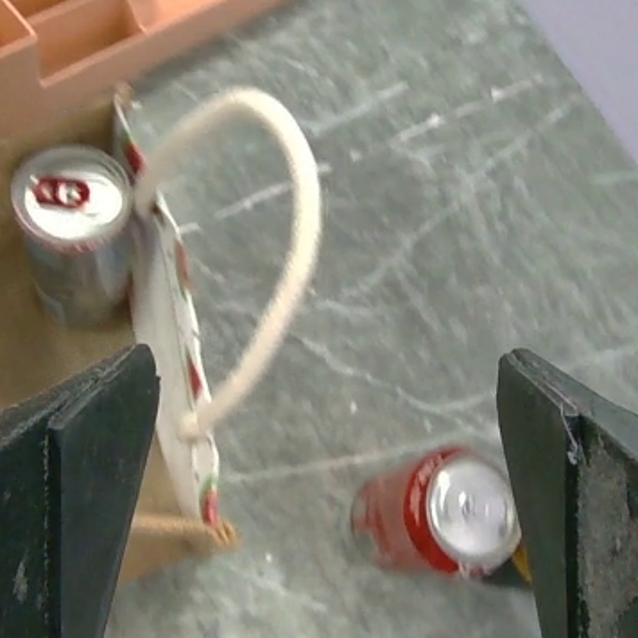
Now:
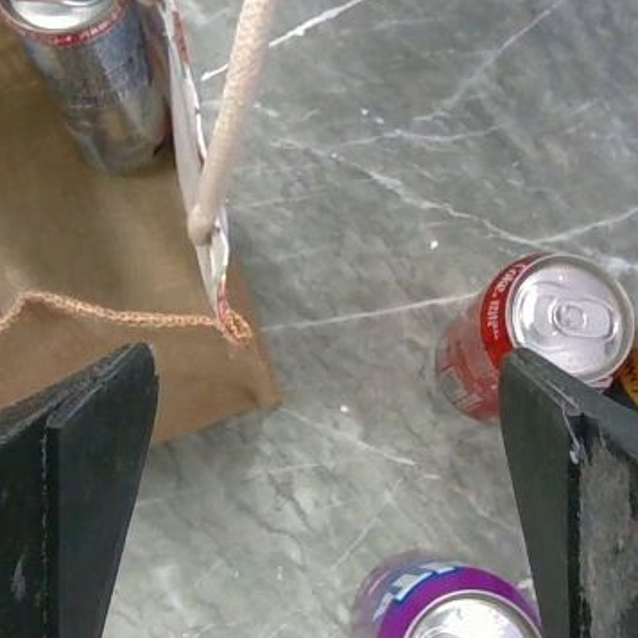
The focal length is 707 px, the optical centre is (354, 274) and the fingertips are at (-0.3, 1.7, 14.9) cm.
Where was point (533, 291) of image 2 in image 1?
[447, 483]
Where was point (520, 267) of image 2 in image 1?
[437, 459]
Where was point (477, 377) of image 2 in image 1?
[394, 546]
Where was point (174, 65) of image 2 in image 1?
[166, 276]
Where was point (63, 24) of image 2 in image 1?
[71, 233]
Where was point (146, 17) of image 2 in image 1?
[139, 226]
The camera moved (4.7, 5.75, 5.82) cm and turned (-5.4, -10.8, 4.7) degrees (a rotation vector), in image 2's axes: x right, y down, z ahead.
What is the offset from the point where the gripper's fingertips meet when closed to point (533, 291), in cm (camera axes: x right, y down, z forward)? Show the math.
Match in image 1: (447, 483)
Lens distortion: small
With the camera's turn undone = (447, 483) rotated by (5.4, 10.8, -4.7) degrees = (599, 406)
Parallax in y = 406 − 291 = 115 px
Pixels from centre = 406 − 274 = 132 px
Depth = (focal length × move down − pixels from centre × move ahead) ÷ parallax = (707 × 5.75 − 132 × 5.82) ÷ 115 = (4065.25 − 768.24) ÷ 115 = 3297.01 ÷ 115 = 28.7 cm
Right of the camera = (x − centre x) × depth ÷ focal length = (533 − 354) × 28.7 ÷ 707 = 7.3 cm
Down from the camera = (y − centre y) × depth ÷ focal length = (291 − 274) × 28.7 ÷ 707 = 0.7 cm
From the fingertips = (right, down, depth) − fingertips = (7.3, 0.7, 28.7) − (-0.3, 1.7, 14.9) = (7.6, -1.0, 13.8) cm
Is that point where the fingertips would close? no
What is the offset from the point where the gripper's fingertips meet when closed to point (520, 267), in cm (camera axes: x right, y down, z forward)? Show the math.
Match in image 1: (437, 459)
Lens distortion: small
With the camera's turn undone = (437, 459) rotated by (5.4, 10.8, -4.7) degrees = (586, 382)
Parallax in y = 382 − 267 = 115 px
Pixels from centre = 382 − 274 = 108 px
Depth = (focal length × move down − pixels from centre × move ahead) ÷ parallax = (707 × 5.75 − 108 × 5.82) ÷ 115 = (4065.25 − 628.56) ÷ 115 = 3436.69 ÷ 115 = 29.9 cm
Right of the camera = (x − centre x) × depth ÷ focal length = (520 − 354) × 29.9 ÷ 707 = 7.0 cm
Down from the camera = (y − centre y) × depth ÷ focal length = (267 − 274) × 29.9 ÷ 707 = -0.3 cm
From the fingertips = (right, down, depth) − fingertips = (7.0, -0.3, 29.9) − (-0.3, 1.7, 14.9) = (7.3, -2.0, 15.0) cm
Is that point where the fingertips would close? no
